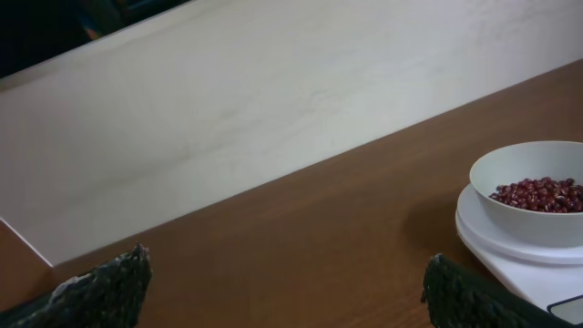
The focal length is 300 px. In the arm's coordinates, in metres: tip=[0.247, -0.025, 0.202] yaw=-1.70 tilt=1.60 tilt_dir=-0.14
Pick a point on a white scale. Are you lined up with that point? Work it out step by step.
White scale: at (537, 270)
Where the gripper would land if it went straight down: below the image
Gap right in the image ≈ 0.162 m
Gap up in the image ≈ 0.127 m
Image right, in the arm's axes = (cos(yaw), sin(yaw)) = (cos(-1.70), sin(-1.70)) = (-0.129, -0.992)
Image up, in the arm's axes = (-sin(yaw), cos(yaw)) = (0.992, -0.129)
Move = gap right × image right + gap up × image up = 0.162 × (-0.129, -0.992) + 0.127 × (0.992, -0.129) = (0.105, -0.177) m
Goal = tip + move = (0.247, -0.025) + (0.105, -0.177) = (0.352, -0.202) m
Distance to move = √(0.105² + (-0.177)²) = 0.206 m
Lined up (within 0.02 m)? 0.206 ≥ 0.02, so no
